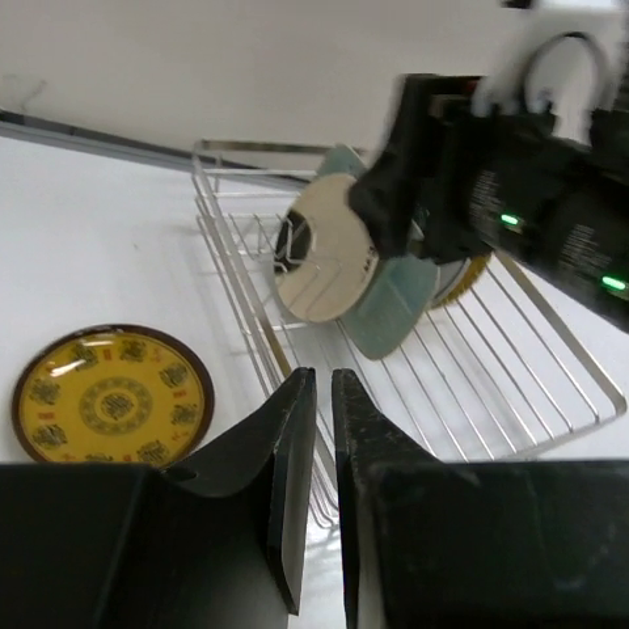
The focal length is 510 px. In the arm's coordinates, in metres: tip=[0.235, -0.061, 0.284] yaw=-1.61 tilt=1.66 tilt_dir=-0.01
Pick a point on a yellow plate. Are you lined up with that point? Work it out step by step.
Yellow plate: pixel (115, 393)
Going straight down, the gripper lands at: (202, 622)
Offset right in the image ≈ -0.101 m
Offset up in the image ≈ 0.159 m
Image right, in the arm's axes = (cos(yaw), sin(yaw)) = (cos(-1.61), sin(-1.61)) = (-0.039, -0.999)
Image up, in the arm's axes = (-sin(yaw), cos(yaw)) = (0.999, -0.039)
Move = offset right × image right + offset up × image up = -0.101 × (-0.039, -0.999) + 0.159 × (0.999, -0.039) = (0.163, 0.095) m
Target = tip + move = (0.235, -0.061) + (0.163, 0.095) = (0.398, 0.034) m
Distance to move = √(0.163² + 0.095²) = 0.189 m
Lined up (within 0.02 m)? 0.189 ≥ 0.02, so no
